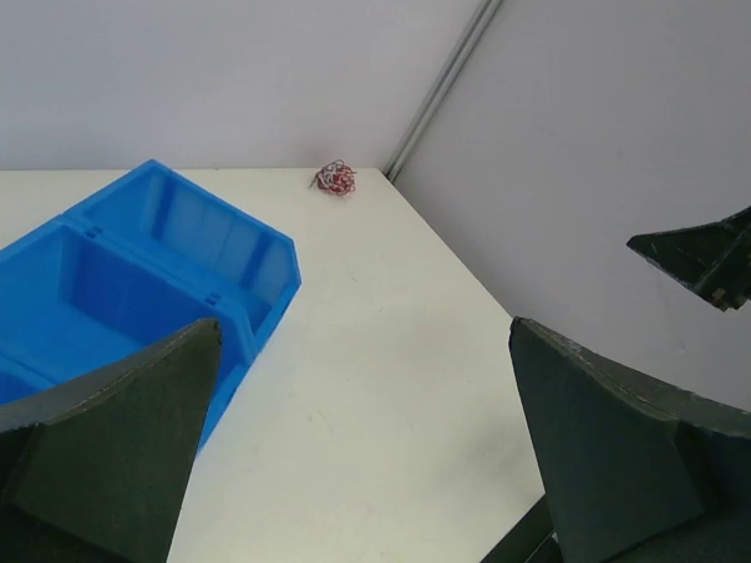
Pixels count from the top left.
Give me the side offset to the blue divided bin at <151, 257>, measured from the fingertips. In millimetres, please.

Left 219 mm.

Along the tool's pointing axis, how far past the tip is the blue divided bin at <151, 257> (millimetres)?

241 mm.

